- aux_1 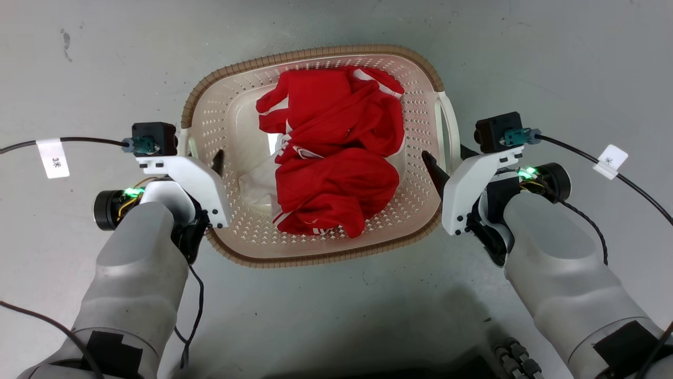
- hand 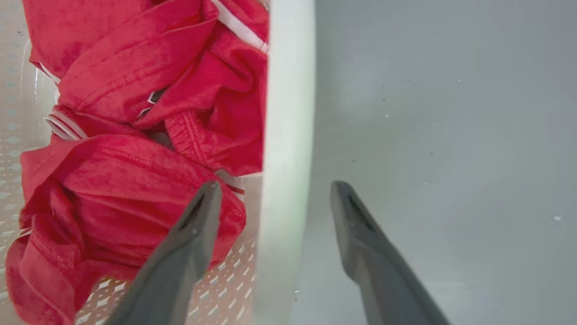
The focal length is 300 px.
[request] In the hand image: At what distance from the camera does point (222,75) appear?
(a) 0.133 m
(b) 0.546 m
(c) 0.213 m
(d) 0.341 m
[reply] c
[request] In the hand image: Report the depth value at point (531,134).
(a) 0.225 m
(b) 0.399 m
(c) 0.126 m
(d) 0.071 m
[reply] a
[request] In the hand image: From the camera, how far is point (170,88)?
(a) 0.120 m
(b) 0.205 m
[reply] b
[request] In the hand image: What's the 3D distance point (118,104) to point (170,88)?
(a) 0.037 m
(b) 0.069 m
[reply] a
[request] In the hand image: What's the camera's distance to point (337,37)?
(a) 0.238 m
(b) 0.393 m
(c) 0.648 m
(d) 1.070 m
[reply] a
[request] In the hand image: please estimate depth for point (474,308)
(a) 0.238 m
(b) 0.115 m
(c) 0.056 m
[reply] a
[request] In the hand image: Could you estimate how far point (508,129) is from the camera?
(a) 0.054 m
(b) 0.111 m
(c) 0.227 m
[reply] c
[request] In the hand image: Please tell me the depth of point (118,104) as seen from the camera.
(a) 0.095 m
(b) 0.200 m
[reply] b
